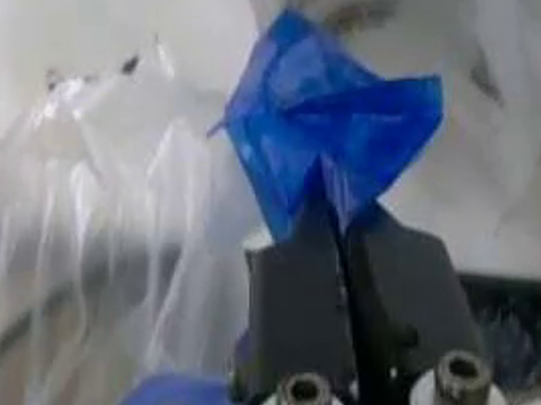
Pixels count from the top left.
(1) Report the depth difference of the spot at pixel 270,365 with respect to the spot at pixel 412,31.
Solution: Depth difference is -37.4cm.
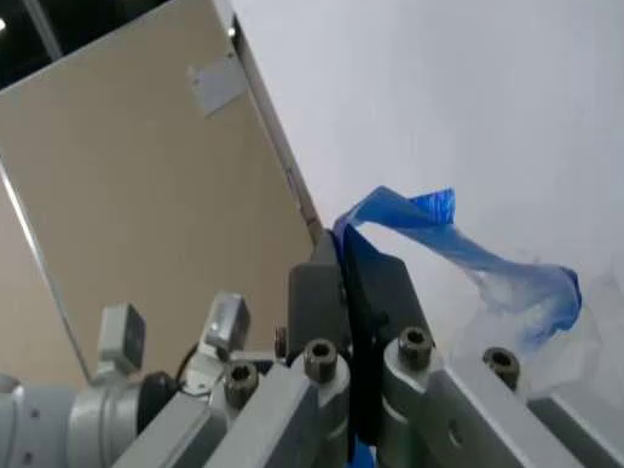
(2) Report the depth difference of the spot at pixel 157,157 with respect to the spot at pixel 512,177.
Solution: Depth difference is 158.9cm.
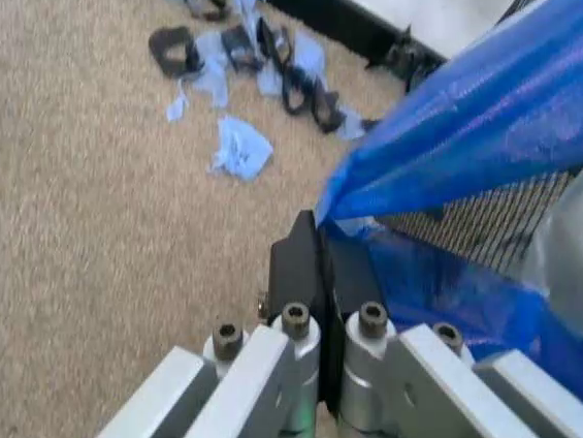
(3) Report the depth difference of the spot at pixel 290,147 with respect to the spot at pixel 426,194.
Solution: Depth difference is 28.7cm.
